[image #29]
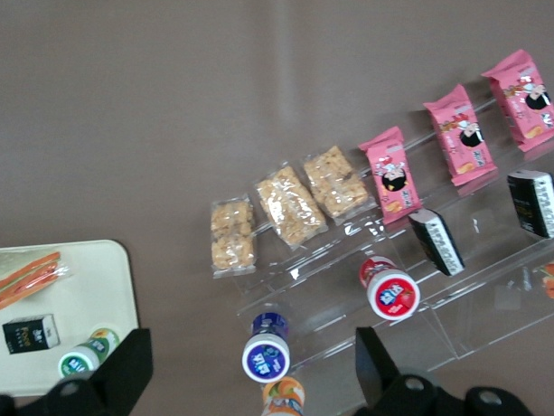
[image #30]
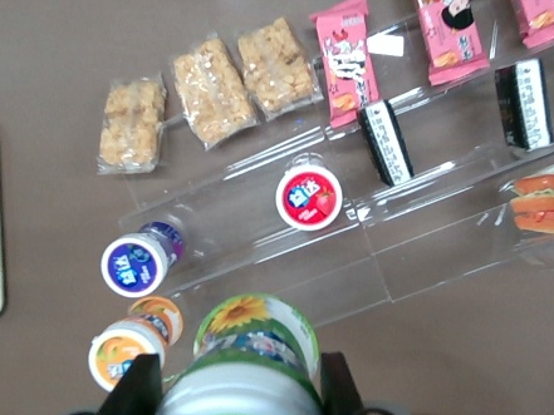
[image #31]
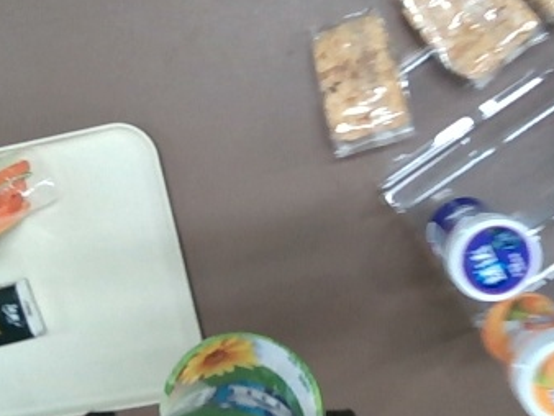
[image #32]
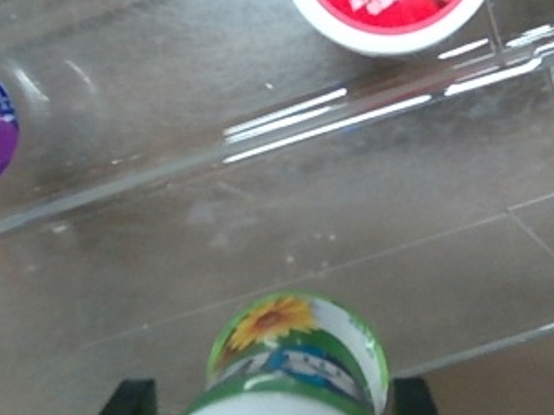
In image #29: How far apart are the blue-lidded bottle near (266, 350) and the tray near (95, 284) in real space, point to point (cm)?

35.0 centimeters.

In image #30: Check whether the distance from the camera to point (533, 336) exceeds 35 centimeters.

Yes.

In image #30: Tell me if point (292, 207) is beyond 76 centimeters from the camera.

No.

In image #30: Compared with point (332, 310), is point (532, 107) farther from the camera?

No.

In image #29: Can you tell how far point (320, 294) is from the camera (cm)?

56.4 centimeters.

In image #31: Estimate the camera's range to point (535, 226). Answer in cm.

56.5 centimeters.

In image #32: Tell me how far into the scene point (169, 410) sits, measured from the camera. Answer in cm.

22.3 centimeters.

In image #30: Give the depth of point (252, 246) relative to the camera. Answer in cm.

58.7 centimeters.

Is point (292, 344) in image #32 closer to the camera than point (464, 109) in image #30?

Yes.

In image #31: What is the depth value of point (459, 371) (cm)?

59.4 centimeters.

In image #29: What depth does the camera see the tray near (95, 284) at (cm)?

58.5 centimeters.

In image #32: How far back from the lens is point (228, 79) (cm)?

34.5 centimeters.

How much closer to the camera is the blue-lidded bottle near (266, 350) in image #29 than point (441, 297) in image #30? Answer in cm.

18.2 centimeters.

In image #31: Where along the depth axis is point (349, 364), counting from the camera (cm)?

59.7 centimeters.

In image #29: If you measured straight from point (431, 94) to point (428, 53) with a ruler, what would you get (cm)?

5.9 centimeters.

